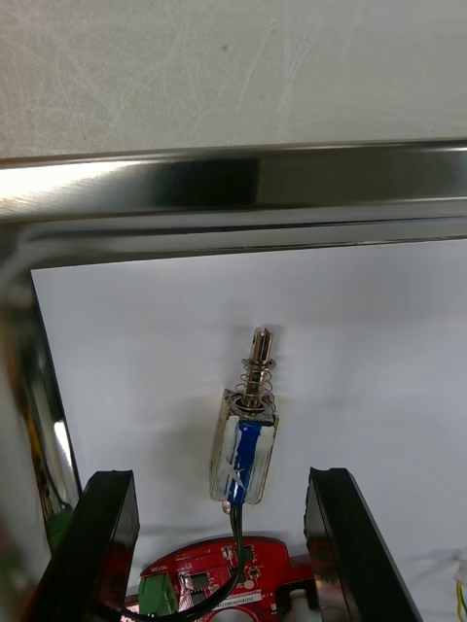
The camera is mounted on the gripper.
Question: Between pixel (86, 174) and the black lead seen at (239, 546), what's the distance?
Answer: Around 4.4 inches.

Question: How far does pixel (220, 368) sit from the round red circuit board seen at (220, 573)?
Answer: My estimate is 3.1 inches.

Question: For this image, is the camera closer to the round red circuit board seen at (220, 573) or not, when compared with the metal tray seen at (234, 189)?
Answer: No

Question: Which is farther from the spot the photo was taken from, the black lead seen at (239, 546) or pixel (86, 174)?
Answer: The black lead seen at (239, 546).

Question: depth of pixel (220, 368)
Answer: About 4.5 inches.

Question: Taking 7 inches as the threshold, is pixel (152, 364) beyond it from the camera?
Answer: No

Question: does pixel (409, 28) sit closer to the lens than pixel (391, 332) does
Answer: Yes

